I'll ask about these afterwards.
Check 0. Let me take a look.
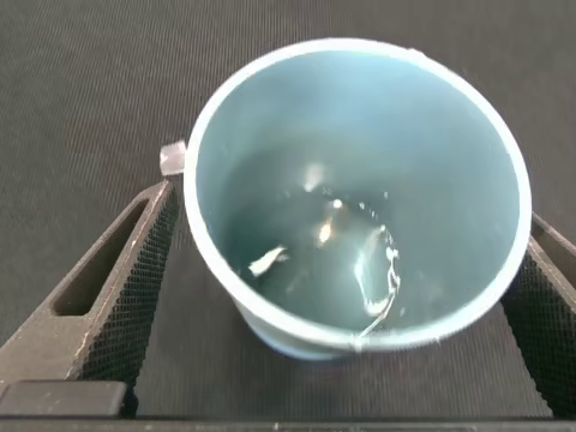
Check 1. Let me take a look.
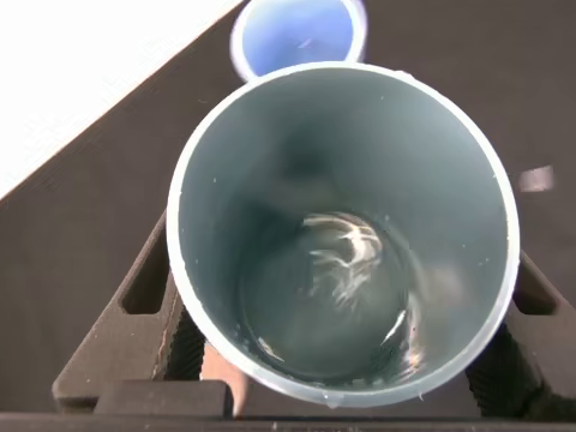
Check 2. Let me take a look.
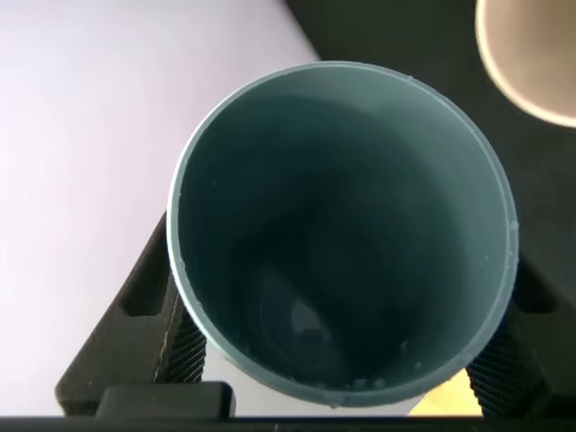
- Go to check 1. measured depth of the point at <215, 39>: 35.6 centimetres.
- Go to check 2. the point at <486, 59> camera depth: 14.4 centimetres.
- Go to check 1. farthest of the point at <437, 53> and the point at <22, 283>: The point at <22, 283>.
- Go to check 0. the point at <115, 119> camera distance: 19.4 centimetres.
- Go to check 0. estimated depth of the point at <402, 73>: 8.7 centimetres.
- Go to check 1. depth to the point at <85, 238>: 35.7 centimetres.
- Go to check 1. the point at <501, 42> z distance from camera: 30.1 centimetres.
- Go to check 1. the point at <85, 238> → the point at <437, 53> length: 34.6 centimetres.
